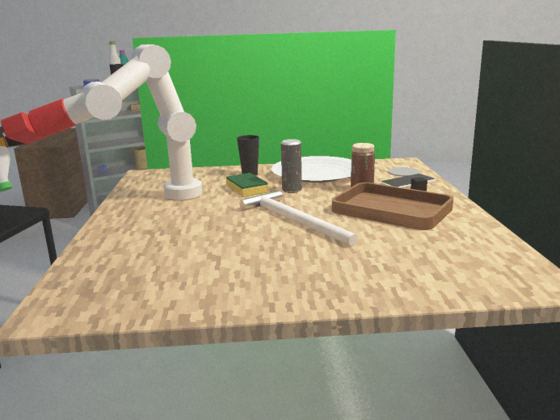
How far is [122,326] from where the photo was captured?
774 millimetres

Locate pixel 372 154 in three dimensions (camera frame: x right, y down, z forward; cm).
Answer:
(23.7, -14.1, 131.7)

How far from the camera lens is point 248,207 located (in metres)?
1.235

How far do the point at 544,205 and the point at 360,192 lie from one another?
457 millimetres

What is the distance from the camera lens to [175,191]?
1.313 meters

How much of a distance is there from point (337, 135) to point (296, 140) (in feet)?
2.242

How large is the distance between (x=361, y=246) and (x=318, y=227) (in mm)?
108

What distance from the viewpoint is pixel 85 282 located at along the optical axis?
914mm

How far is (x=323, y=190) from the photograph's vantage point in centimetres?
137.3

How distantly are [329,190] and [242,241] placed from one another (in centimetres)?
38.8

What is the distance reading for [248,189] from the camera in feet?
4.389

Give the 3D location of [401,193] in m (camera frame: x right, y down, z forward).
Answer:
(0.301, -0.041, 1.279)

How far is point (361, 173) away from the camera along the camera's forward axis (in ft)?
4.347

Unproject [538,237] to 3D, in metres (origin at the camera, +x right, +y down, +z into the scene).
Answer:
(0.662, 0.069, 1.319)

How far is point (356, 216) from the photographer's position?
117.2 centimetres

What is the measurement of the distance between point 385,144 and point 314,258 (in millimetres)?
1140

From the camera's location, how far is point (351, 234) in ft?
3.333
